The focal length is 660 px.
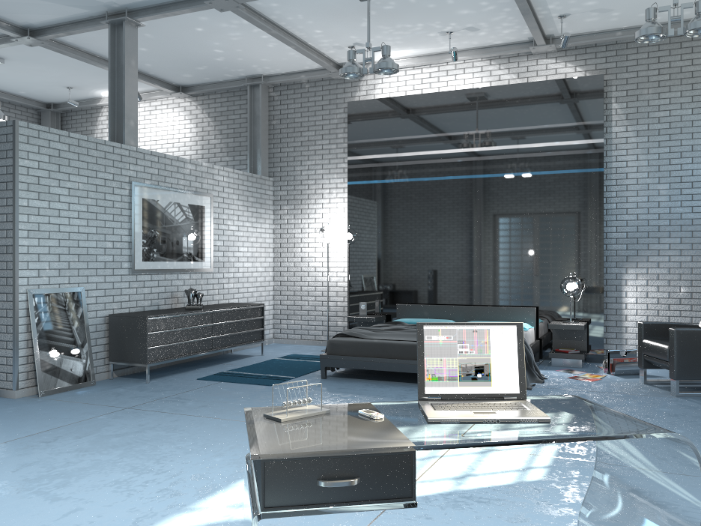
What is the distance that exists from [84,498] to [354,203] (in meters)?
6.43

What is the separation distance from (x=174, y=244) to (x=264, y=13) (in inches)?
113

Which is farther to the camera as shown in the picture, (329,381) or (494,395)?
(329,381)

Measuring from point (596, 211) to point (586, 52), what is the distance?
6.59 feet

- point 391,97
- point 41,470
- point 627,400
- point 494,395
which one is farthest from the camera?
point 391,97

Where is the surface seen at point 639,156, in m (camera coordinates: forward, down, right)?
(7.99, -1.28, 3.48)

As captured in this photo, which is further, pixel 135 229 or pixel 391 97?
pixel 391 97

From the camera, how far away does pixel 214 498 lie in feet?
11.3

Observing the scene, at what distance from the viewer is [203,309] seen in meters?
7.71

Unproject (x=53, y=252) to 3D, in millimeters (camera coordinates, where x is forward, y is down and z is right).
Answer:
(6348, -97, -2834)

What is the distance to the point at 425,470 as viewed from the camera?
390 centimetres

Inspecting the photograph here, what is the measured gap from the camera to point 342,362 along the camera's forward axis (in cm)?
684

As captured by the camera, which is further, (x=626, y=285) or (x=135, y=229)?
(x=626, y=285)

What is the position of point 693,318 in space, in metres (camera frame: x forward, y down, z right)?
(7.76, 0.65, 4.01)

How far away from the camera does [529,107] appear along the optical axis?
330 inches

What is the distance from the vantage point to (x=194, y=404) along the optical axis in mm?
5697

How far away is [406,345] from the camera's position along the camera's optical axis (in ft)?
21.7

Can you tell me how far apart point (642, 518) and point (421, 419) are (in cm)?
83

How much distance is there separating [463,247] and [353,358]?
2699mm

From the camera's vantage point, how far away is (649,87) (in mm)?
7947

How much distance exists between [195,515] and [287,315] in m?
6.80

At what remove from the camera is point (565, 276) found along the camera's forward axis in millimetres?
8195

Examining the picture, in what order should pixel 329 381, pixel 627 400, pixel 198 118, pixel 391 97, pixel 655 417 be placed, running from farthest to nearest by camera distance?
1. pixel 198 118
2. pixel 391 97
3. pixel 329 381
4. pixel 627 400
5. pixel 655 417
